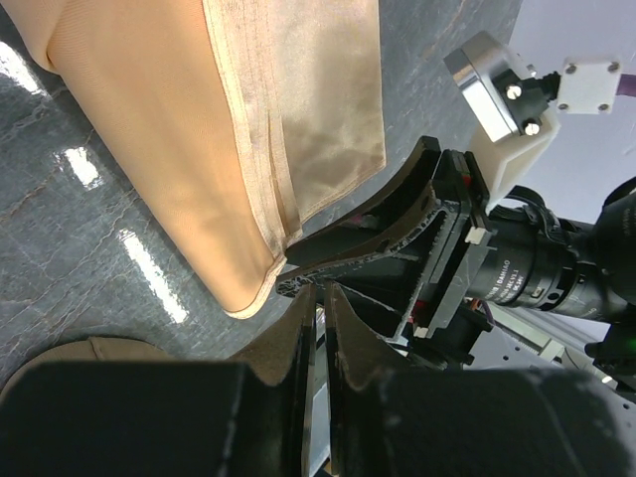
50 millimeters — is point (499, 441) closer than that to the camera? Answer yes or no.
yes
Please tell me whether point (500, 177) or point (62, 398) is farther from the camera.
point (500, 177)
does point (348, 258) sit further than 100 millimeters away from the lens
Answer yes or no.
yes
